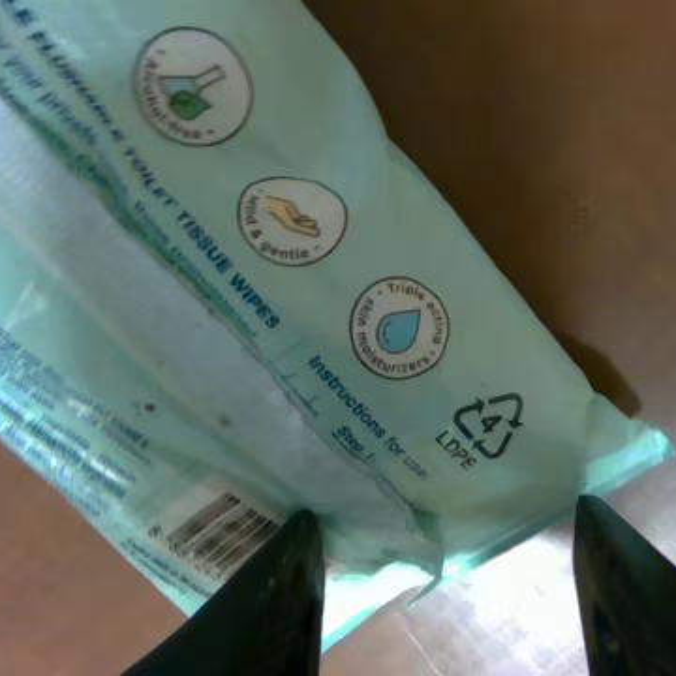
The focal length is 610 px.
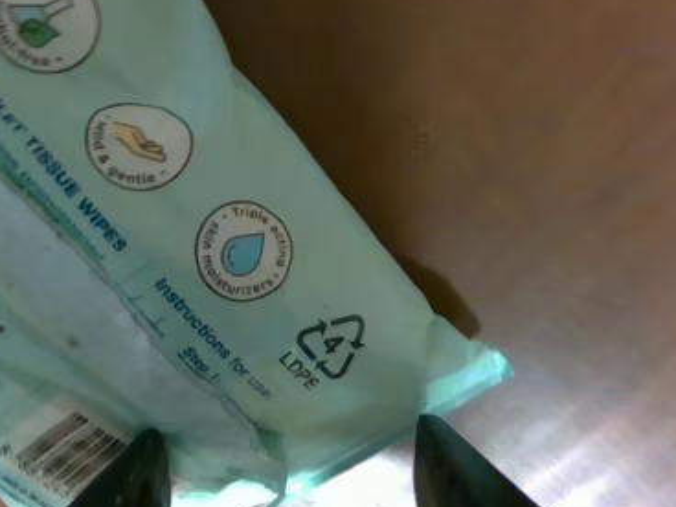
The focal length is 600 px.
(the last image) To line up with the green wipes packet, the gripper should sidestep left.
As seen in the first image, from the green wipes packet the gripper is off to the right.
